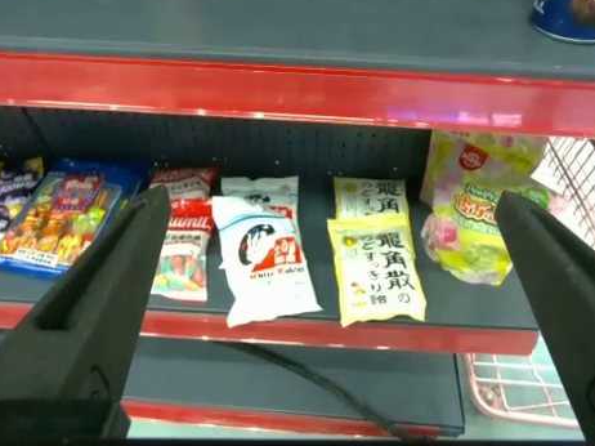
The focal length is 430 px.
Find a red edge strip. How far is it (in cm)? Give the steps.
Location: (215, 87)
Edge pixels: (303, 120), (306, 69)
Apparent size = √((306 − 303)² + (120 − 69)²) = 51 px
Real size ≈ 3.6 cm
Distance from the camera = focal length × real size / apparent size = 430 × 3.6 / 51 = 30.4 cm
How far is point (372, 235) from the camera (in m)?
0.666
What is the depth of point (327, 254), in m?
0.664
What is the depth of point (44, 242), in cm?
64.5
